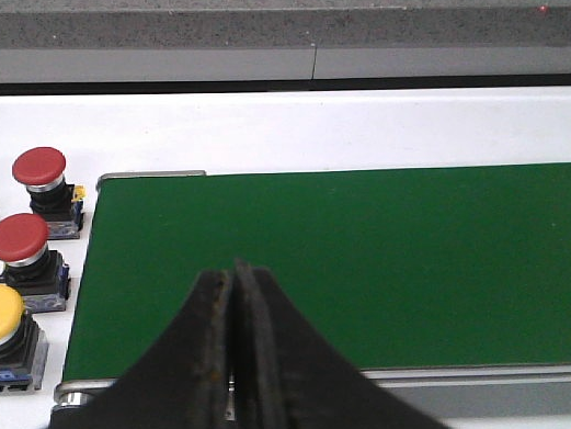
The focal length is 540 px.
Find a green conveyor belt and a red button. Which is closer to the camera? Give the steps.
Green conveyor belt: pixel (415, 266), depth ≈ 33.3 cm
Red button: pixel (40, 166), depth ≈ 39.2 cm
Depths: 33.3 < 39.2
Answer: green conveyor belt
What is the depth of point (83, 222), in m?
0.45
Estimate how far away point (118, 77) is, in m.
0.57
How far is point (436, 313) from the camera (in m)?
0.31
